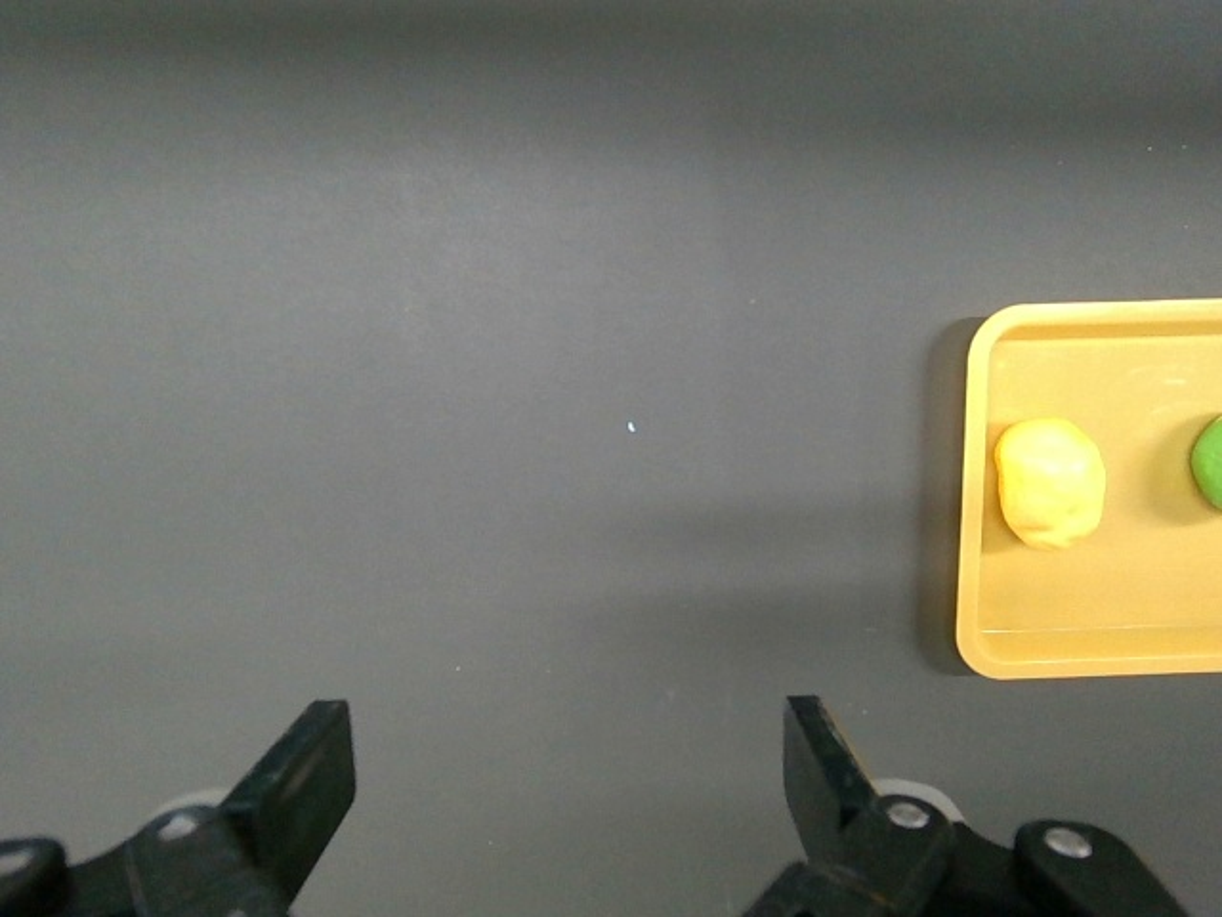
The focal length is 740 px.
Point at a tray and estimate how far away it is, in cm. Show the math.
Position in the image: (1121, 602)
Edge pixels: (1089, 304), (1089, 675)
Size in pixels = 675 - 304 = 371 px
Actual size: about 26.5 cm
Depth = focal length * actual size / size in pixels = 740 * 26.5 / 371 = 52.9 cm
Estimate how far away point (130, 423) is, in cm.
52.1
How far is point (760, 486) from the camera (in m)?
0.53
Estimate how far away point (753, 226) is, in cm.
50.7
